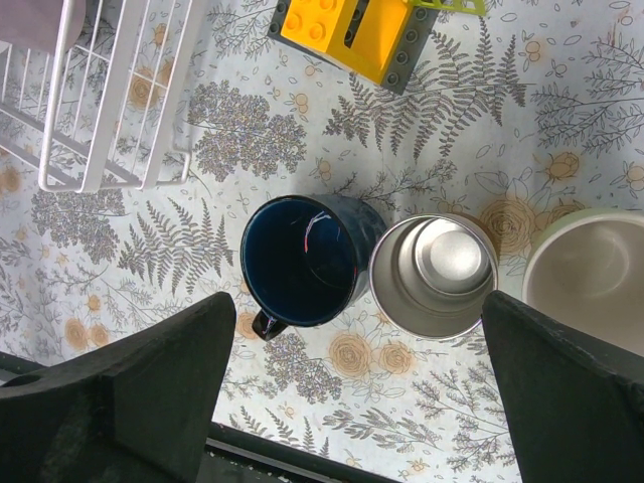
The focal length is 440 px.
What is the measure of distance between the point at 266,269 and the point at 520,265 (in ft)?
0.617

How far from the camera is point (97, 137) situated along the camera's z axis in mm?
327

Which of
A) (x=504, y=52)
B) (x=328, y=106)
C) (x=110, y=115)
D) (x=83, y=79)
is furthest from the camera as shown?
(x=83, y=79)

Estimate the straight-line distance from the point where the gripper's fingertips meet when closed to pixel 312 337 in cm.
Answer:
25.8

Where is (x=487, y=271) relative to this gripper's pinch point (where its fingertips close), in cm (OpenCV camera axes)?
(11.1, 0.2, 16.6)

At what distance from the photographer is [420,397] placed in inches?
14.06

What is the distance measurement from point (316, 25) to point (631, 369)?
0.229m

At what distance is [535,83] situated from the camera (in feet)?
0.945

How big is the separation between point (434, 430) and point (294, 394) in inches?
5.28

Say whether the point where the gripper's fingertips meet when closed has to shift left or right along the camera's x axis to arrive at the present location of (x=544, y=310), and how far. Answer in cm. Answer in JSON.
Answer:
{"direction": "right", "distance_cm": 11.3}

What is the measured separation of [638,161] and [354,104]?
0.207m

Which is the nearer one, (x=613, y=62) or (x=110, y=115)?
(x=613, y=62)

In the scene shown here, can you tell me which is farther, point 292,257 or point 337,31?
point 292,257

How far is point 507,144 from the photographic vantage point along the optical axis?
301mm

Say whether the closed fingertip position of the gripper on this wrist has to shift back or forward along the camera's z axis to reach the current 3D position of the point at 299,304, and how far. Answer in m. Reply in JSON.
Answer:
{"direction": "forward", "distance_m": 0.175}

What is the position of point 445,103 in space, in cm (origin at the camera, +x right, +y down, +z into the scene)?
(9.2, -10.3, 31.7)

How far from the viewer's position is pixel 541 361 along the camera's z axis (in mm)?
96

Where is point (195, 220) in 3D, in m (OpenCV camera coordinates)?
(-0.122, -0.020, 0.439)

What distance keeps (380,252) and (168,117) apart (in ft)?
0.720

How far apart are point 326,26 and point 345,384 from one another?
0.288 metres

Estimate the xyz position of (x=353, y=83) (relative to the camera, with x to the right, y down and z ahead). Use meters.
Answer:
(0.026, -0.126, 0.347)

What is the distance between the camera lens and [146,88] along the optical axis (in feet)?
1.457

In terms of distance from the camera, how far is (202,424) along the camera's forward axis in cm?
12.2

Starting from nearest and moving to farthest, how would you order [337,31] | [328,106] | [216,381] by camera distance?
[216,381] → [337,31] → [328,106]

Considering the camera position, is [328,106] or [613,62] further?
[328,106]

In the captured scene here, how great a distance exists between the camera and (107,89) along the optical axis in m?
0.316

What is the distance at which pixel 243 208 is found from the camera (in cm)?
41.1
